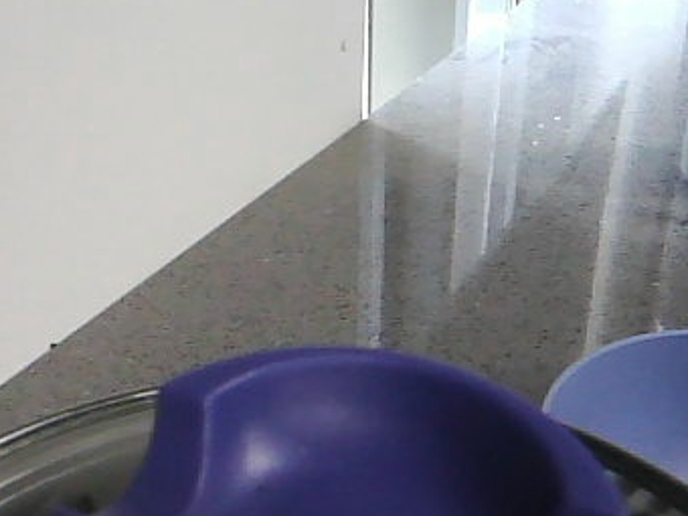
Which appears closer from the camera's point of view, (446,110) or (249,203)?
(249,203)

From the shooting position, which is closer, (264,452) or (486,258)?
(264,452)

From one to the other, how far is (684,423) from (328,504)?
12.04 inches

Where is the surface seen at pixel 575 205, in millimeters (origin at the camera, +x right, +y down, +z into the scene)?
(144, -33, 625)

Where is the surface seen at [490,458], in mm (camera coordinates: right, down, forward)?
(17, 23, 113)

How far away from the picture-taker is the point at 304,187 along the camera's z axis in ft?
2.099

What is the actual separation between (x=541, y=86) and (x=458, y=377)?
2.404ft

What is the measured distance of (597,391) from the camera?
0.371 m

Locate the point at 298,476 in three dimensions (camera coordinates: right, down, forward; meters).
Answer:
(-0.005, 0.025, 0.115)

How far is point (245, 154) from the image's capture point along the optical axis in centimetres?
60.7

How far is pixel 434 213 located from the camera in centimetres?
61.2

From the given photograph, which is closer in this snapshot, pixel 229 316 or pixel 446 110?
pixel 229 316

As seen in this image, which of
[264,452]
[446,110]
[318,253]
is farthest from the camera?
[446,110]

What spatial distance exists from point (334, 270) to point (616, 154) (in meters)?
0.257

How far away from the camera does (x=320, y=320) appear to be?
19.70 inches

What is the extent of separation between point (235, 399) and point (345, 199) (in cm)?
51.1

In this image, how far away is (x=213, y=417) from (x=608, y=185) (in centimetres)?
57.2

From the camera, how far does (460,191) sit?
2.098 feet

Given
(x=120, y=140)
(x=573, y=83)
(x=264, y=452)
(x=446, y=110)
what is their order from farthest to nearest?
1. (x=573, y=83)
2. (x=446, y=110)
3. (x=120, y=140)
4. (x=264, y=452)

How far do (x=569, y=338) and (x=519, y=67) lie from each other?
425 millimetres

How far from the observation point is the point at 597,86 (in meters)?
0.822

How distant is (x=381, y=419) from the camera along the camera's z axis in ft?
0.393

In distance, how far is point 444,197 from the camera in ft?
2.076
